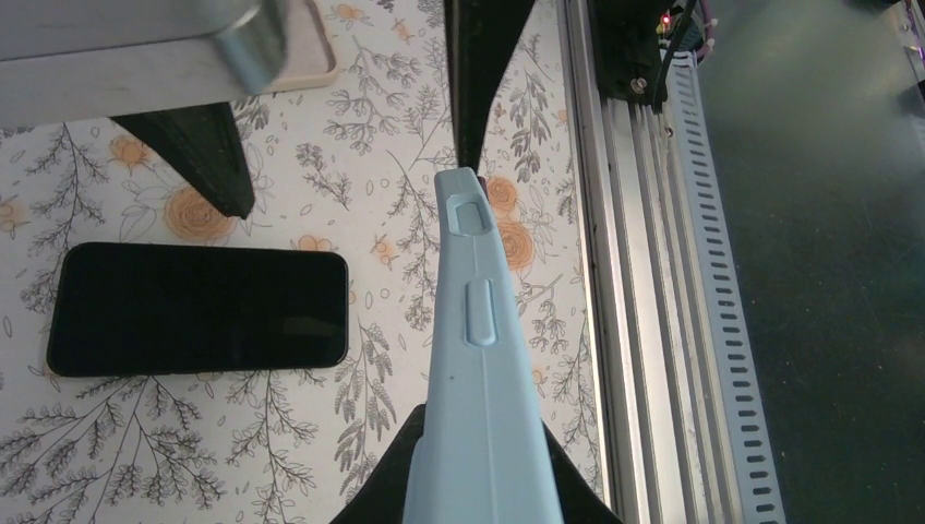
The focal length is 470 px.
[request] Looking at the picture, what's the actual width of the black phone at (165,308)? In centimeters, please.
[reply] About 7 cm
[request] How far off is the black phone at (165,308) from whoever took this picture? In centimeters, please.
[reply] About 26 cm
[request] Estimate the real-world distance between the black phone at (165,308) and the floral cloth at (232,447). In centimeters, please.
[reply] About 8 cm
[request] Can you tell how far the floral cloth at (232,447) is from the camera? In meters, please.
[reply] About 0.25 m
